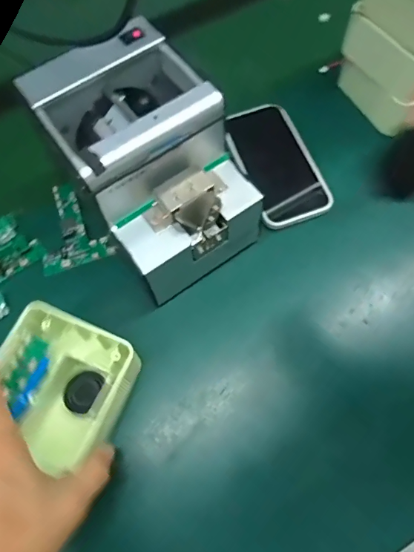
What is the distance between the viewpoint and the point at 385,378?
48.2 centimetres

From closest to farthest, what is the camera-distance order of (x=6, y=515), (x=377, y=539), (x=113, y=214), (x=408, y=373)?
1. (x=6, y=515)
2. (x=113, y=214)
3. (x=377, y=539)
4. (x=408, y=373)

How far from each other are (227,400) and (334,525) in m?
0.165

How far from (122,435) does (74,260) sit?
7.38 inches

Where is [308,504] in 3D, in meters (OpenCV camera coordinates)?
(0.106, 0.240, 0.439)

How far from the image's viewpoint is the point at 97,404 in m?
0.337

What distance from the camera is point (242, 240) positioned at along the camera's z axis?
40.1 centimetres

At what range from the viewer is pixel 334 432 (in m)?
0.476

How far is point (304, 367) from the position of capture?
0.506 m

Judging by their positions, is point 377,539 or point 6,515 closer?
point 6,515

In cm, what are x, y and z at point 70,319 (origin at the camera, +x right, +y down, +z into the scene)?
(-11.7, 3.7, 35.6)

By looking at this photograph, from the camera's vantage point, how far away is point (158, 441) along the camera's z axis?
17.48 inches

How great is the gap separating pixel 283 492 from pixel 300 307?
0.206m

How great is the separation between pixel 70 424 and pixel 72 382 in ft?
0.118

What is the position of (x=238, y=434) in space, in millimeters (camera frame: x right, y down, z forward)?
(36, 180, 475)

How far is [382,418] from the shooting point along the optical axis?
1.548ft

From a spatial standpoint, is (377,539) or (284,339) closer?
(377,539)

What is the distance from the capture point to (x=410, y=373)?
0.472m

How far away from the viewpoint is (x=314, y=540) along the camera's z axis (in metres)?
0.418

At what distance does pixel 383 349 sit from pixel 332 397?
0.081 meters

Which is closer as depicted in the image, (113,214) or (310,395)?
(113,214)

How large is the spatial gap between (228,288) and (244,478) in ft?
0.696

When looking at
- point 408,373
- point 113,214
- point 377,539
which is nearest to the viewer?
point 113,214
